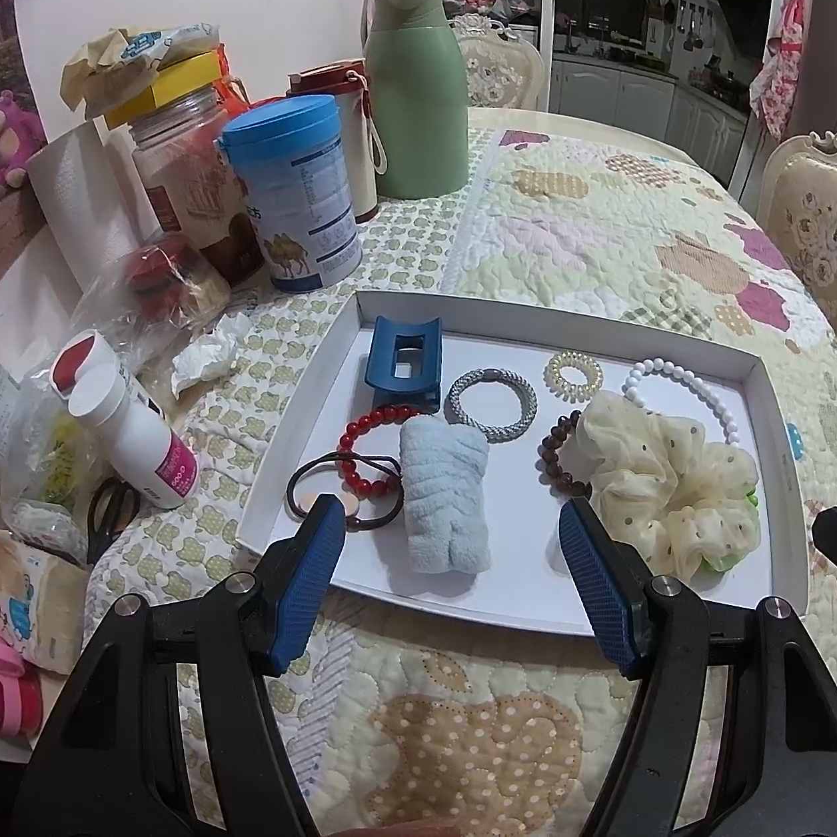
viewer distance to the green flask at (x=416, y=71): 34.0 cm.
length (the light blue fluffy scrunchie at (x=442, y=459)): 7.9 cm.
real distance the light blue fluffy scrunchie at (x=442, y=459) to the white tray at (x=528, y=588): 8.7 cm.
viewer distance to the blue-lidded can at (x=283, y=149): 25.3 cm.
